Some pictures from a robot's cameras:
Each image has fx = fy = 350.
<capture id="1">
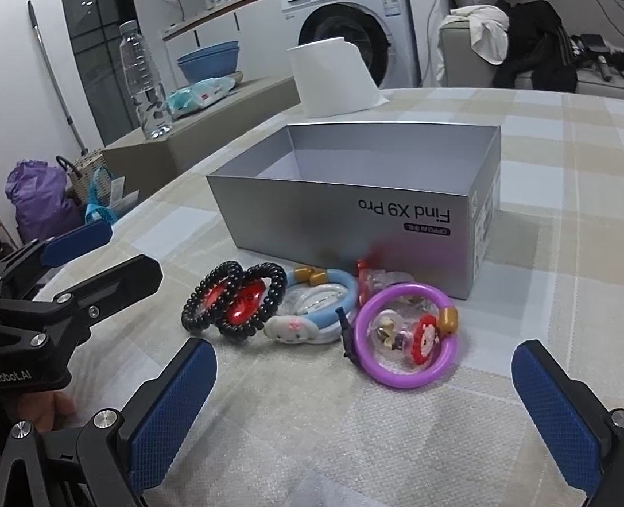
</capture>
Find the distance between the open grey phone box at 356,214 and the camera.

About 18 centimetres from the camera.

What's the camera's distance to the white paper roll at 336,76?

Its depth is about 49 centimetres.

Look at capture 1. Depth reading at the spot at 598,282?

Maybe 15 centimetres.

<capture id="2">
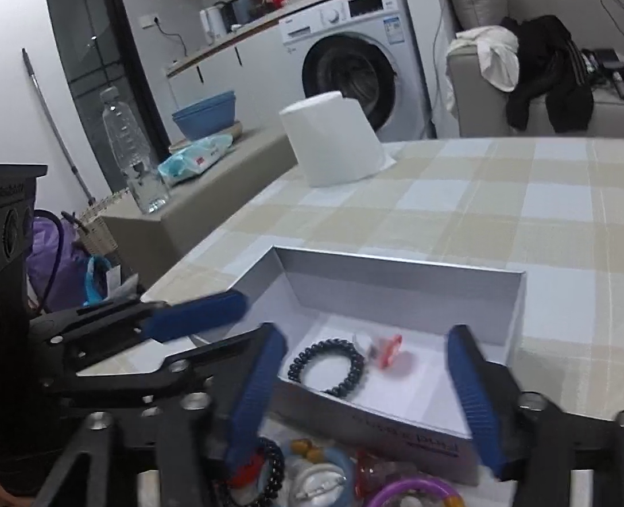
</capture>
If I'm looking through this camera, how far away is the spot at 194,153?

Depth: 62 centimetres.

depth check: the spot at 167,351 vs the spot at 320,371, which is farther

It would be the spot at 167,351.

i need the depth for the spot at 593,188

About 29 centimetres from the camera.

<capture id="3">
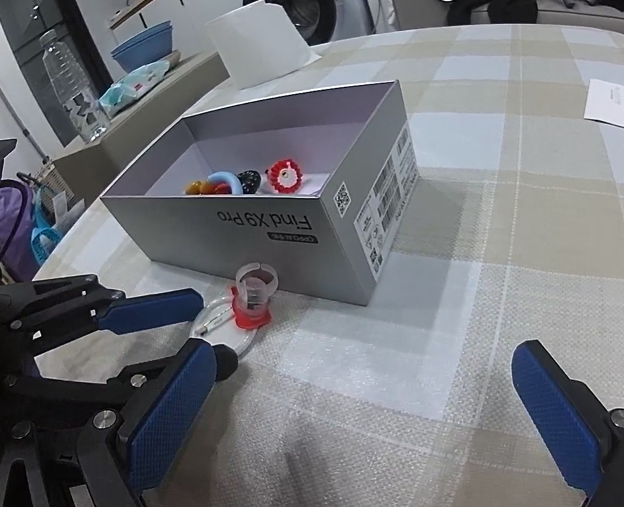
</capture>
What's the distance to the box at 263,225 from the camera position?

The camera is 14 centimetres from the box at 263,225.

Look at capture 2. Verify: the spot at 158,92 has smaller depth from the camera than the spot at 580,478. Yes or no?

No.

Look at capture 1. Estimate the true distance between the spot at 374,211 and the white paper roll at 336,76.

They're about 40 centimetres apart.

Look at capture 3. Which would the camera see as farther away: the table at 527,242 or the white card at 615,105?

The white card, I'd say.

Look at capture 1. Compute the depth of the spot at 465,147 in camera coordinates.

Its depth is about 22 centimetres.

